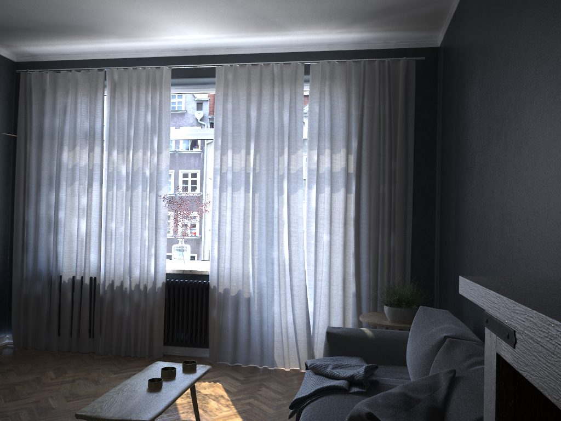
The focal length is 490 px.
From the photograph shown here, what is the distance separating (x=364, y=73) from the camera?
432cm

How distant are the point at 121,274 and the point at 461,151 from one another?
3.24 metres

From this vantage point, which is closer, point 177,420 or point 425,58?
point 177,420

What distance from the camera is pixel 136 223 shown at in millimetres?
4651

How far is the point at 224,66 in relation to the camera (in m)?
4.52

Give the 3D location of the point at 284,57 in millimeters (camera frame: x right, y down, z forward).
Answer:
(34, -1538, 4659)

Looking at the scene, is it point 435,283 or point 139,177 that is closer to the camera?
point 435,283

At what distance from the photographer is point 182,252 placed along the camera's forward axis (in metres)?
4.75

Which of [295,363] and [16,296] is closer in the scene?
[295,363]

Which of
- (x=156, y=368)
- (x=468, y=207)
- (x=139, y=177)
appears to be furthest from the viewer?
(x=139, y=177)

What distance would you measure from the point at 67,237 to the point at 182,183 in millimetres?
1235

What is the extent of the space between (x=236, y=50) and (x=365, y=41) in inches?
48.5

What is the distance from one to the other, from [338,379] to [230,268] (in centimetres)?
197

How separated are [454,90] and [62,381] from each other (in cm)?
381

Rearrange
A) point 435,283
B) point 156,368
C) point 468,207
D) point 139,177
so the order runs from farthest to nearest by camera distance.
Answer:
point 139,177, point 435,283, point 468,207, point 156,368

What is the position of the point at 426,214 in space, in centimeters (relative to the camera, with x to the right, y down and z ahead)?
(133, -3, 441)

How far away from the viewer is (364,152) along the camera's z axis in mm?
4327

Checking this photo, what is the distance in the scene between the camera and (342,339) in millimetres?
3171

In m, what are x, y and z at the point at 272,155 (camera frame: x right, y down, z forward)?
(-0.08, -0.57, 4.42)

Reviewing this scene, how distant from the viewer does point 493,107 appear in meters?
2.56

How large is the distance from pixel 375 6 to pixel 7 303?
457cm

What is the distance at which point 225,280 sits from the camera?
4521 millimetres

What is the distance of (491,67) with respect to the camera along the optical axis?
2634 mm
